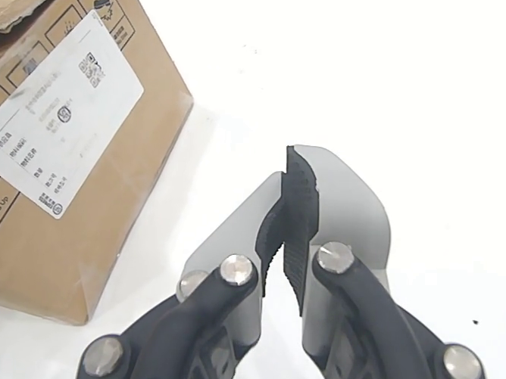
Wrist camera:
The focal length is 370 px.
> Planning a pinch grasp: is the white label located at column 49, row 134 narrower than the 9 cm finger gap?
Yes.
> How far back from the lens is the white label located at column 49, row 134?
23.2 cm.
